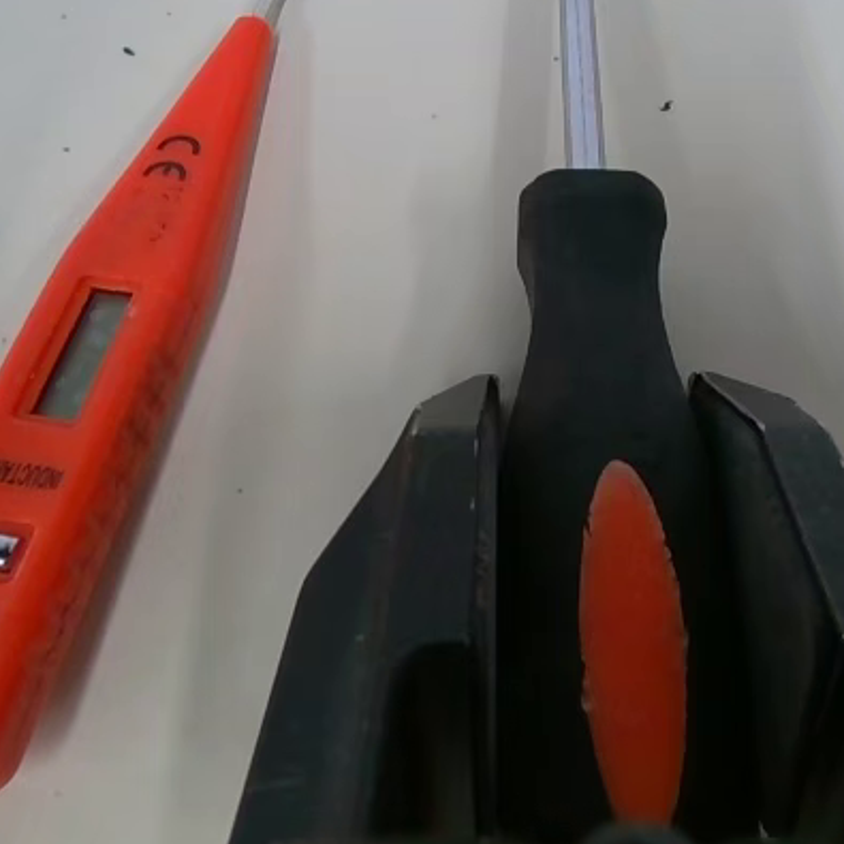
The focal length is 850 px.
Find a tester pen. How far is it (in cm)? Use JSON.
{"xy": [45, 404], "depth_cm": 8.9}
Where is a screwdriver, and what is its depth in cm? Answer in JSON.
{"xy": [582, 58], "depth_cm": 12.1}
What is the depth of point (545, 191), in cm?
9.6
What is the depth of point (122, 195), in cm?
10.4
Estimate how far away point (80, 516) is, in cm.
8.4
